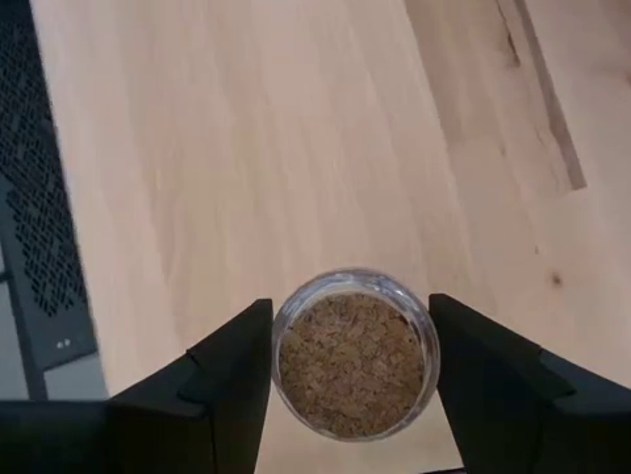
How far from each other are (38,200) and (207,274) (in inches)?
20.42

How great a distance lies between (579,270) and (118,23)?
1.095 feet

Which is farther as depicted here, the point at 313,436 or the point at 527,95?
the point at 527,95

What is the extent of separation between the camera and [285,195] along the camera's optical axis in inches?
7.98

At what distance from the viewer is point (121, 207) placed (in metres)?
0.225

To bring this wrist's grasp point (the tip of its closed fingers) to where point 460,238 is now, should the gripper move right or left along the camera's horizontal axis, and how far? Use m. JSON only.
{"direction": "right", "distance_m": 0.051}

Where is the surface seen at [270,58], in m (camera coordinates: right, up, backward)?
(-0.022, 0.087, -0.209)

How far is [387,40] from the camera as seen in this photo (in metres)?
0.195

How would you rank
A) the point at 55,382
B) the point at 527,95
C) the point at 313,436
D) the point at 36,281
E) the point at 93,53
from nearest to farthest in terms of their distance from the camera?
the point at 313,436 → the point at 93,53 → the point at 527,95 → the point at 36,281 → the point at 55,382

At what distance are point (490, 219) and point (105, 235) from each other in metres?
0.259

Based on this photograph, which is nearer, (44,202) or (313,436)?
(313,436)

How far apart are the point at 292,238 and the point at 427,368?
123mm

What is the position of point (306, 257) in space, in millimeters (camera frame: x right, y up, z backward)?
(-4, -10, -198)

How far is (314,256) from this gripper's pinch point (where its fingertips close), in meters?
0.089

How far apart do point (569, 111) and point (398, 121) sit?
7.56 inches

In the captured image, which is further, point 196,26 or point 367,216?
point 196,26

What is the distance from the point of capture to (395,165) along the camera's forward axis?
19.0cm

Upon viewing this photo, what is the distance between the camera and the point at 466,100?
32.5cm

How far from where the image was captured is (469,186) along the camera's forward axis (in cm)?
32.1

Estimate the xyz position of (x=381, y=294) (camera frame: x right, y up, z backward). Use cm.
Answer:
(1.3, -1.1, -8.5)

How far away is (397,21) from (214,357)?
179mm

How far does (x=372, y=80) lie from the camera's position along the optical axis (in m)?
0.195

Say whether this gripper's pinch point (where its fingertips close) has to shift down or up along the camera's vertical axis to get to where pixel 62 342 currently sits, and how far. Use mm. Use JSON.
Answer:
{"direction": "down", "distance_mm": 124}

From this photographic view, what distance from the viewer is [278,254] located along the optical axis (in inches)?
7.95

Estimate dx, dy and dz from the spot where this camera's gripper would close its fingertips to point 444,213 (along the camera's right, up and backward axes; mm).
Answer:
(45, 30, -74)

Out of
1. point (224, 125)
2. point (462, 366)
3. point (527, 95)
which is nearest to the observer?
point (462, 366)

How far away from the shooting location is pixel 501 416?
0.070 metres
